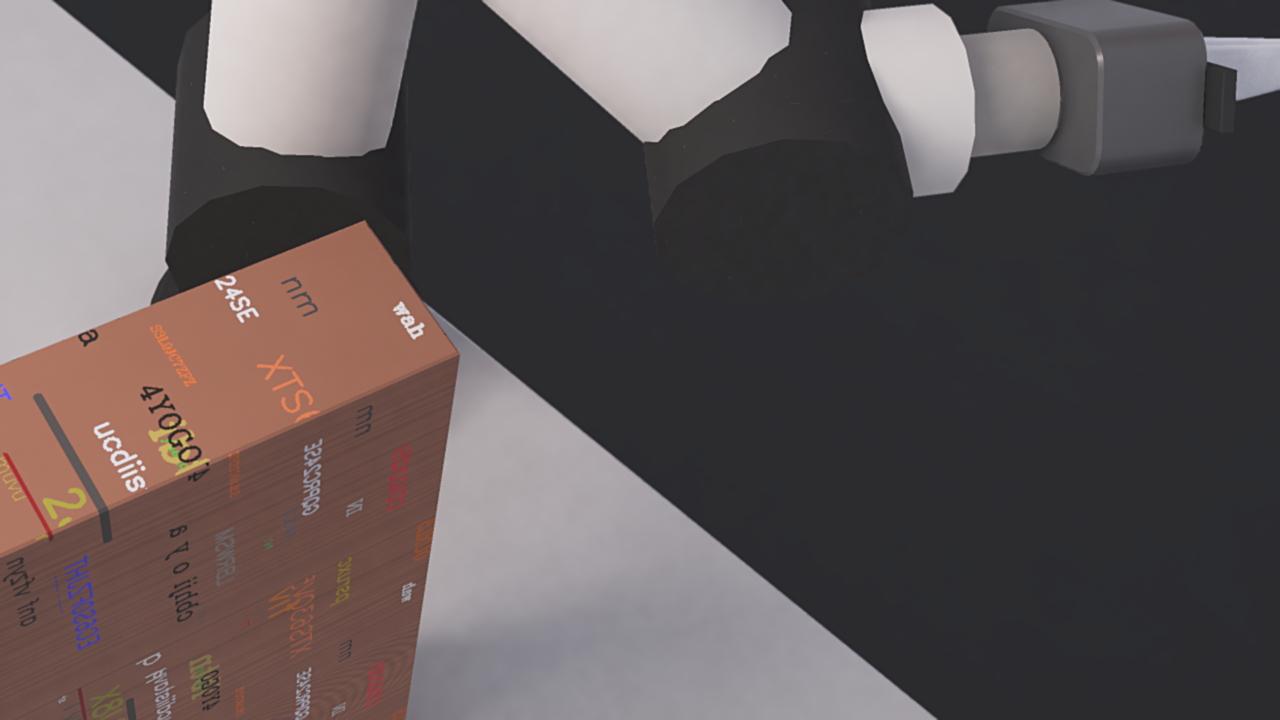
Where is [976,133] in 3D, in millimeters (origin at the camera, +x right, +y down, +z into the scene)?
(129, -87, 708)

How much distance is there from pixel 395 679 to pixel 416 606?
55mm

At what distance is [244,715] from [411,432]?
5.96 inches

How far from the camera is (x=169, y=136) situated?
94.4 centimetres

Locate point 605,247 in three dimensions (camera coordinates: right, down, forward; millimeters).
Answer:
(-40, -130, 2126)

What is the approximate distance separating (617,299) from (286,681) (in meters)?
1.461

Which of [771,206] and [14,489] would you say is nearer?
[14,489]

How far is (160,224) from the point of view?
35.88 inches

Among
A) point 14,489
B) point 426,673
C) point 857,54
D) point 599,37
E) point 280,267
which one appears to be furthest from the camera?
point 426,673

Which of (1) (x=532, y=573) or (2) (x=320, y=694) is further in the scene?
(1) (x=532, y=573)

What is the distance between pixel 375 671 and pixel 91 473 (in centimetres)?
21.4

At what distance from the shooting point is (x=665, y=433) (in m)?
1.992

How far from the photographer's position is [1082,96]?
0.700 metres

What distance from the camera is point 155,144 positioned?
0.940 metres

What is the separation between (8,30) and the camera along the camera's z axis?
0.967 m

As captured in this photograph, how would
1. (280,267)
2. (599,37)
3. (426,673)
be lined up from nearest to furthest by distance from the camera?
(280,267)
(599,37)
(426,673)

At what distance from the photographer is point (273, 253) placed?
2.386 feet

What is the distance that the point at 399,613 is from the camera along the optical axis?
0.651 meters

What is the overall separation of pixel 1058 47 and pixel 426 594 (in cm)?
35.7

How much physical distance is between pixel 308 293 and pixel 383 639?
174mm

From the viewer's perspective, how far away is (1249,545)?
2035mm

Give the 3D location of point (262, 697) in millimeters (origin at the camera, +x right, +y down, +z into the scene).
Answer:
(-130, 116, 637)

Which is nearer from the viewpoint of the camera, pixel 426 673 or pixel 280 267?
pixel 280 267
